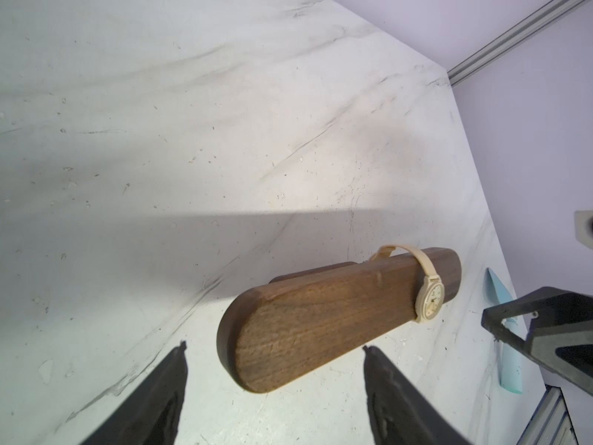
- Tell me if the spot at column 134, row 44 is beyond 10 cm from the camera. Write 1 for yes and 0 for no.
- 1
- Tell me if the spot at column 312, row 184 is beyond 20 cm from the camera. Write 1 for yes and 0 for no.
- 1
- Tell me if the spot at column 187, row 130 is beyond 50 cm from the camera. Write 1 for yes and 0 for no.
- 0
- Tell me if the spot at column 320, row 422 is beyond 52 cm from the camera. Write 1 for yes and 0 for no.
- 0
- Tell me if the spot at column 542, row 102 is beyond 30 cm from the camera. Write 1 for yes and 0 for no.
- 1
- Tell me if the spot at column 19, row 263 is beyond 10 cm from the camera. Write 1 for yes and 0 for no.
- 1
